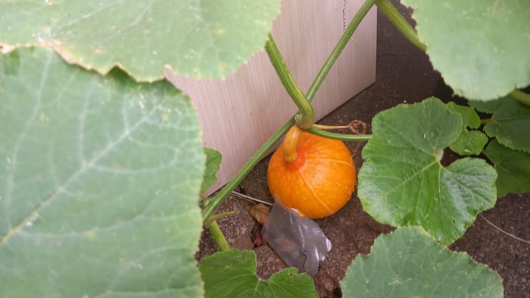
Query: Not the pixel distance, the real one: how far is the pale green stem at column 290, row 85 from the orange pumpkin at column 311, row 174?
Result: 256 millimeters
Query: Tell me the distance between the camera and the pale green stem at column 290, row 85.
Result: 736 millimeters
Query: Do you think the large green leaf at column 417, row 270 or the orange pumpkin is closer to the camera?
Result: The large green leaf
Query: what depth is the crumpled foil piece at
Result: 1043 millimeters
Query: Tell me if the spot at pixel column 304, row 255 is beyond 400 millimeters from the camera.
Result: Yes
